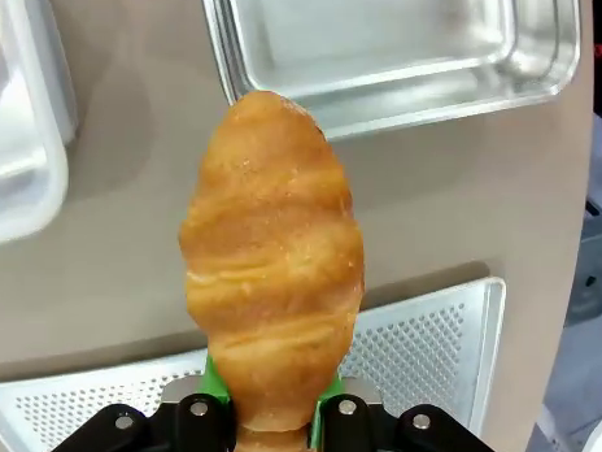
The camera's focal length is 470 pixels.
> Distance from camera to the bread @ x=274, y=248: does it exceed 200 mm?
No
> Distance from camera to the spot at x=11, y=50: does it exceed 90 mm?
Yes
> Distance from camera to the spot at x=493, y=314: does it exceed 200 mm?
Yes
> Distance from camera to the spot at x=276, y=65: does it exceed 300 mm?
No
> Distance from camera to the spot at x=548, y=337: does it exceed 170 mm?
Yes
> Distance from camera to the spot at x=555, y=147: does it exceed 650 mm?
No
